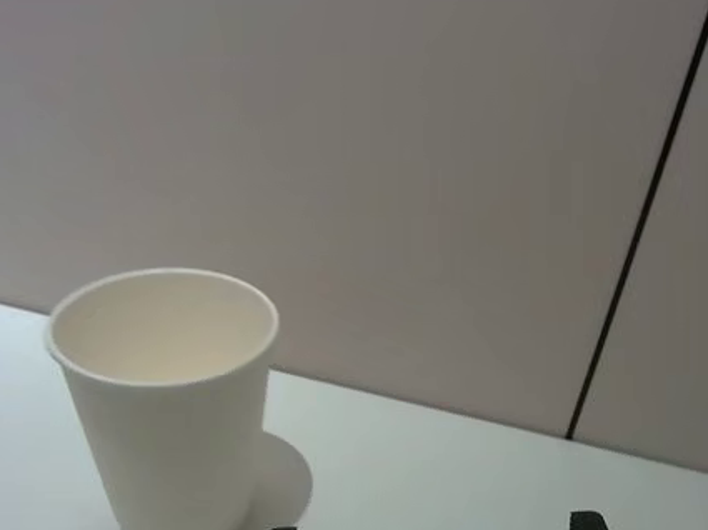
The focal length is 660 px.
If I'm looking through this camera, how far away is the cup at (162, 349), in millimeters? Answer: approx. 310mm
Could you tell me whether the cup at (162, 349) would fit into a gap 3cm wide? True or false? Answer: false
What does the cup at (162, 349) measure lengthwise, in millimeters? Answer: approx. 126mm
